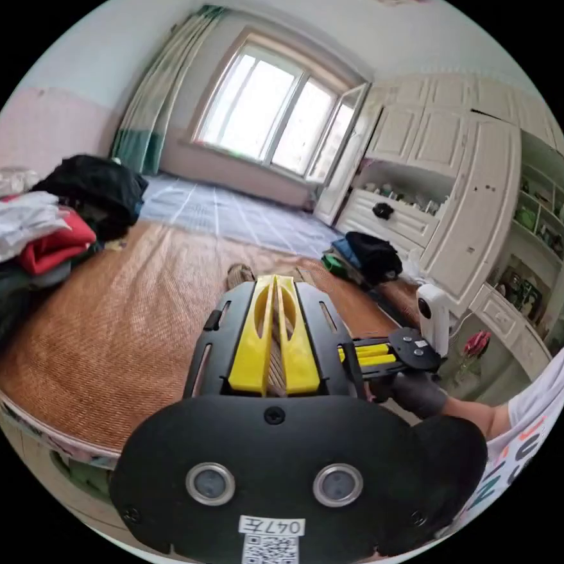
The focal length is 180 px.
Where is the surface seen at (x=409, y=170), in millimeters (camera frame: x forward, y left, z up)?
(2238, -2158, 1855)

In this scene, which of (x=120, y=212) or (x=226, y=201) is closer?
(x=120, y=212)

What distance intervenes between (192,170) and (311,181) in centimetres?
266.7

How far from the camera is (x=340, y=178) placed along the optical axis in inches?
127.10

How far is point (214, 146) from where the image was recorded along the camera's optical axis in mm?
2806

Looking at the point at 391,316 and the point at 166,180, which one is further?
the point at 166,180

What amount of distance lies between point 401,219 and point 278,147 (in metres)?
3.252

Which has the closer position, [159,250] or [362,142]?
[159,250]

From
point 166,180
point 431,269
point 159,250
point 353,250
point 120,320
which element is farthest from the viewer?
point 166,180

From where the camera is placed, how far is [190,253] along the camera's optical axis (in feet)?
2.833

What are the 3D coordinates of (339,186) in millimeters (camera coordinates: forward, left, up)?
(3241, -1177, 1918)

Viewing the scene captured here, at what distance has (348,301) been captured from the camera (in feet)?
3.767

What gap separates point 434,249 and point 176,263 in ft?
8.985

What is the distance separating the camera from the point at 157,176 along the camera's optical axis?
91.04 inches

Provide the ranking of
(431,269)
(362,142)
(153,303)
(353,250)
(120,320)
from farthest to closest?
(362,142) → (431,269) → (353,250) → (153,303) → (120,320)

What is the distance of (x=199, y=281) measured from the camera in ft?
2.338

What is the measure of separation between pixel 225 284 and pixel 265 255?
21.25 inches

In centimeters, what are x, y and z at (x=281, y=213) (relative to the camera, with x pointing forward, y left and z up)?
(315.6, 0.8, 123.8)

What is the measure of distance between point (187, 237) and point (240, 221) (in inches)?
34.54

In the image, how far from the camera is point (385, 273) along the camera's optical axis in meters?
1.396

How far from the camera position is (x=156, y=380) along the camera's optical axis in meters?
0.319

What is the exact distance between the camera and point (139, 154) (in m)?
1.871

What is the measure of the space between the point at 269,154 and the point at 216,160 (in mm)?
1312
